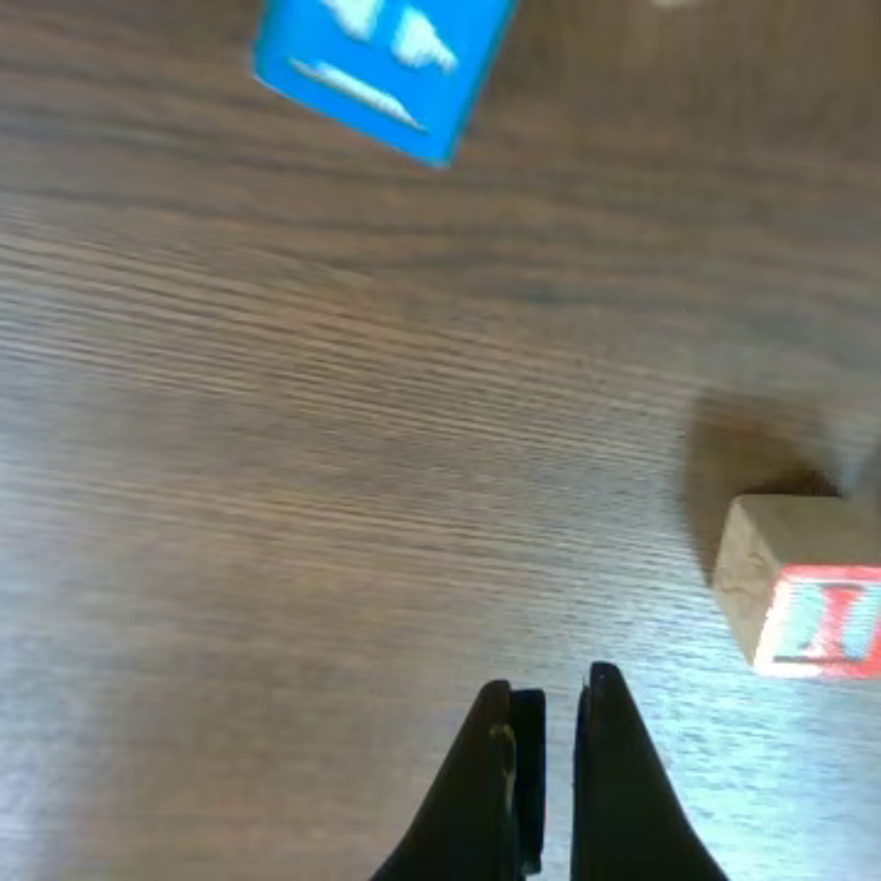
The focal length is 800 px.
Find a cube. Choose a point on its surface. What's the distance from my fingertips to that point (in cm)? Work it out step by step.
Where the fingertips would meet: pixel (521, 723), depth ≈ 9.5 cm
Cube: pixel (813, 578), depth ≈ 16.5 cm
Ahead = object depth - fingertip depth = 16.5 - 9.5 = 7.0 cm
Right of the fingertips ≈ 6.0 cm
Down from the fingertips ≈ -0.5 cm
Total distance = √(ahead² + right² + down²) = √(7.0² + 6.0² + (-0.5)²) = 9.2 cm
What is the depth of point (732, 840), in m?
0.24
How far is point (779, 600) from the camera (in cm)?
16.8
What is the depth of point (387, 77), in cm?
11.7
